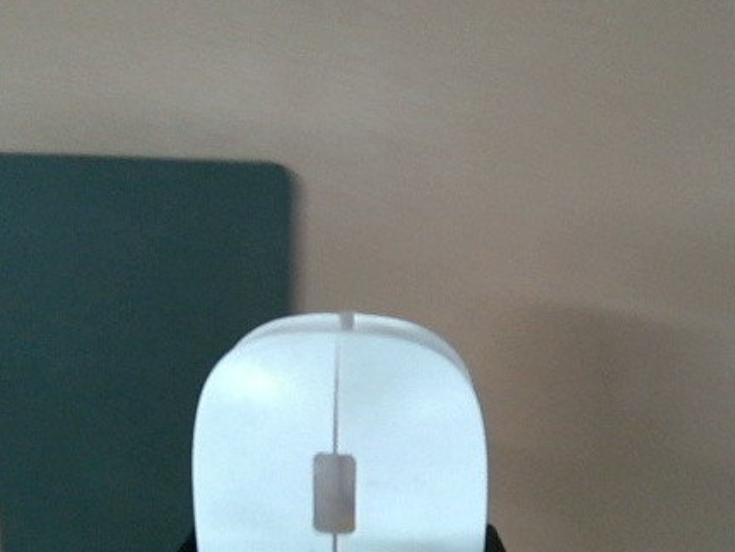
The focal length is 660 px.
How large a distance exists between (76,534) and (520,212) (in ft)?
0.83

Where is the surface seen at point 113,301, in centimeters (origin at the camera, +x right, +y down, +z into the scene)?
(-10.6, 1.1, 28.0)

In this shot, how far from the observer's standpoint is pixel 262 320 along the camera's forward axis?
0.26m

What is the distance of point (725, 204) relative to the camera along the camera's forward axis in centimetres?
20.5

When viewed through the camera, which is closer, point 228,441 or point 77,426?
point 228,441

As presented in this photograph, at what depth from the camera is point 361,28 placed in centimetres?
23.6

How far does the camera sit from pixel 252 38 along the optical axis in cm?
24.9

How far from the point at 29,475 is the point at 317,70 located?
0.760 feet

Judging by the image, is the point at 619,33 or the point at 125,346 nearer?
the point at 619,33

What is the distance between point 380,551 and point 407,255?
4.93 inches

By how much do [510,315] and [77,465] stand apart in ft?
0.69

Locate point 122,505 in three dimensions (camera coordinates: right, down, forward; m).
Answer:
(-0.111, 0.104, 0.296)

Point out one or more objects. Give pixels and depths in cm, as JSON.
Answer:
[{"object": "white mouse", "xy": [339, 508], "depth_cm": 13.2}]

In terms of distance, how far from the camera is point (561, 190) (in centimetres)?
22.1

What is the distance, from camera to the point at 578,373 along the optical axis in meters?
0.23

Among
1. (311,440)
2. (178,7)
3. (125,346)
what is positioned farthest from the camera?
(125,346)

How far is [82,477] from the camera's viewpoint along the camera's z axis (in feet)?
0.99

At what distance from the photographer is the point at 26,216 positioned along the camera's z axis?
0.29 meters
